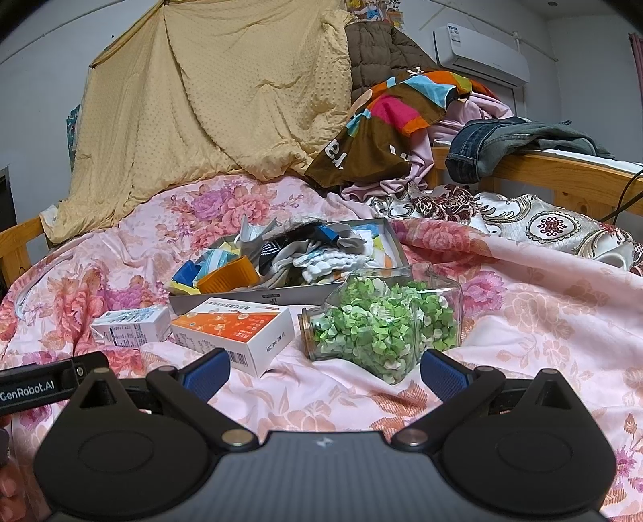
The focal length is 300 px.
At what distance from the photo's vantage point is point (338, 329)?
28.9 centimetres

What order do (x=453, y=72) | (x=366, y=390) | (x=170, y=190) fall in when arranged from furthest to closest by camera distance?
(x=453, y=72), (x=170, y=190), (x=366, y=390)

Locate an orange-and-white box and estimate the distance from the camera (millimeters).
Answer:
(237,329), 289 millimeters

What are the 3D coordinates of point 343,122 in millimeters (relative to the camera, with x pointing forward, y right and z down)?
(858, 56, -497)

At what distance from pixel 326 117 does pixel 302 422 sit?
3.057ft

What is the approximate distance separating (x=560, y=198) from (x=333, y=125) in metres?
0.711

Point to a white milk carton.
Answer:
(131, 324)

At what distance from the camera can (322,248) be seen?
41.0 centimetres

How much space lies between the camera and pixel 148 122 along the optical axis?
850 millimetres

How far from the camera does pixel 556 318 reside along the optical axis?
23.3 cm

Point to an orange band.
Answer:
[229,276]

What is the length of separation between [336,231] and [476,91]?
2.616ft

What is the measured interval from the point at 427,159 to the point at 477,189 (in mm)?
210

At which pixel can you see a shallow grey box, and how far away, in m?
(301, 293), 0.381 m

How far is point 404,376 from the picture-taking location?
0.254 m

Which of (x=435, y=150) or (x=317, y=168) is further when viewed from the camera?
(x=317, y=168)

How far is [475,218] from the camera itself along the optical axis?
41.7cm

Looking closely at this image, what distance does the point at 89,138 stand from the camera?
0.866 metres

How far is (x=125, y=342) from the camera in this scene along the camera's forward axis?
1.043 ft

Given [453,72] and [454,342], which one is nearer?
[454,342]

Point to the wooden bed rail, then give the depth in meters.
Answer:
[563,169], 0.350 meters

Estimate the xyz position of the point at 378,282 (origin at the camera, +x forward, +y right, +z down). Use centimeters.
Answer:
(32.8, 5.9, 0.4)
